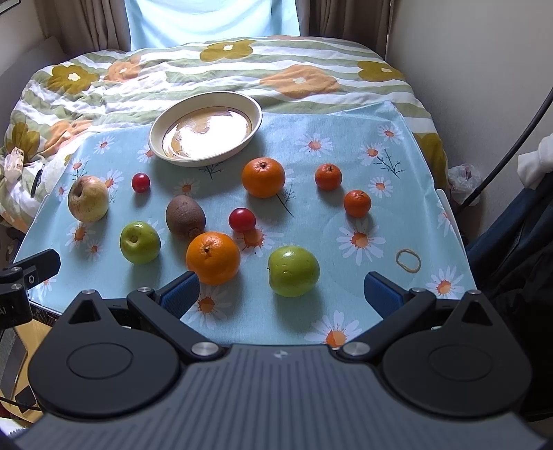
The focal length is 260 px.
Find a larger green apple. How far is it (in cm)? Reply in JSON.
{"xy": [294, 271], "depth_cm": 24.4}
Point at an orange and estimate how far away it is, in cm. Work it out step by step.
Location: (212, 253)
Edge pixels: (195, 238), (232, 277)
Apparent size = √((232 − 195)² + (277 − 238)²) = 54 px
Actual size ≈ 5.8 cm
Distance = focal length × actual size / apparent size = 260 × 5.8 / 54 = 27.9 cm
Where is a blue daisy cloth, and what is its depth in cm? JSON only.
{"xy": [406, 239], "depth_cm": 31.2}
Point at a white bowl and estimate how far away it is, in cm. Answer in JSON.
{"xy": [242, 104], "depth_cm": 44.5}
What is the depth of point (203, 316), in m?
0.261
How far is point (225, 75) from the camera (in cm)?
90.7
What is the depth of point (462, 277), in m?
0.242
